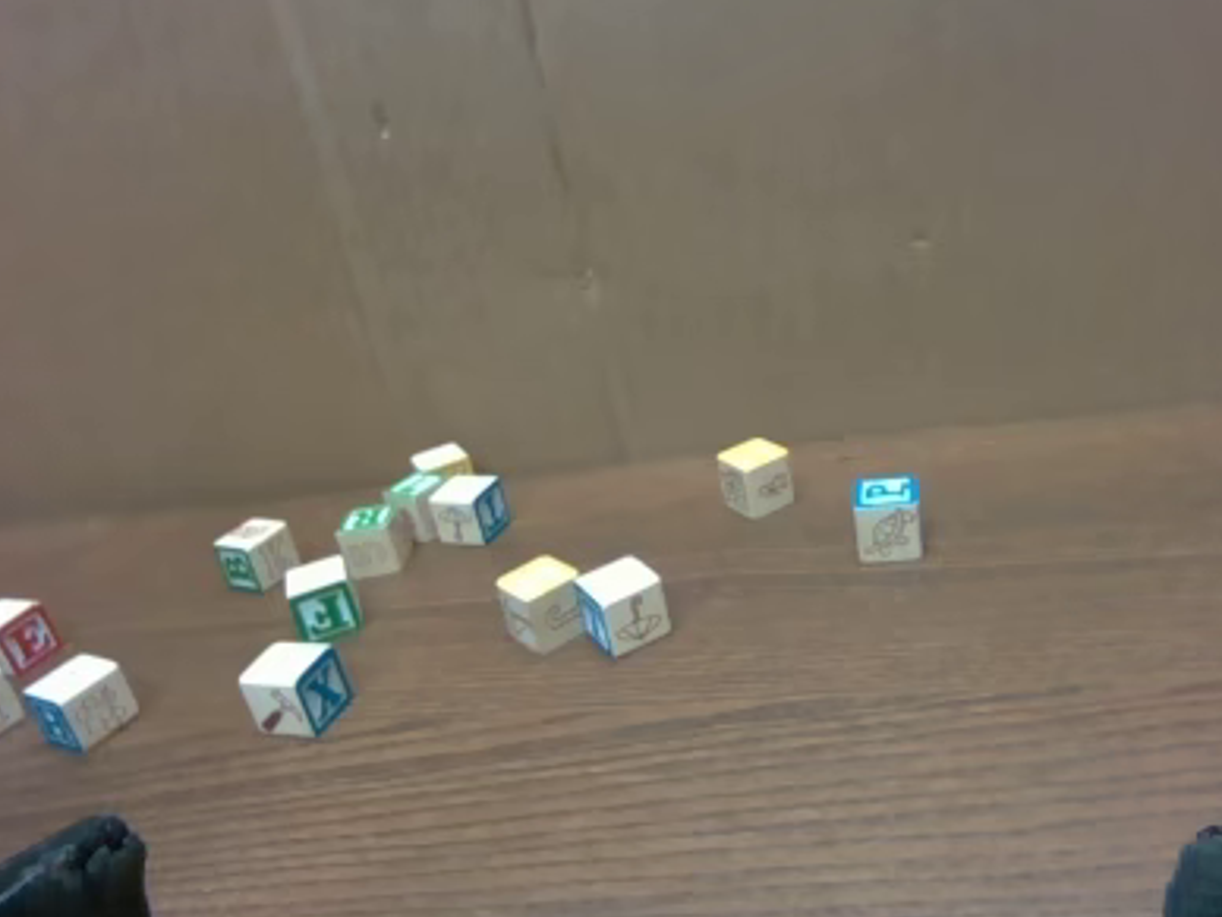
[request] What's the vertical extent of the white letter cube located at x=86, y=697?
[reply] 3.1 centimetres
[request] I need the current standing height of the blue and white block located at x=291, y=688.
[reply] 3.2 centimetres
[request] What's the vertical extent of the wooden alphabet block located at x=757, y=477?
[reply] 3.2 centimetres
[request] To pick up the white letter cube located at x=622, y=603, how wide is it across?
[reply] 3.6 centimetres
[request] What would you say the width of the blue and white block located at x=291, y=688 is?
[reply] 4.7 centimetres
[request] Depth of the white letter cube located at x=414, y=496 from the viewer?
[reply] 58.6 centimetres
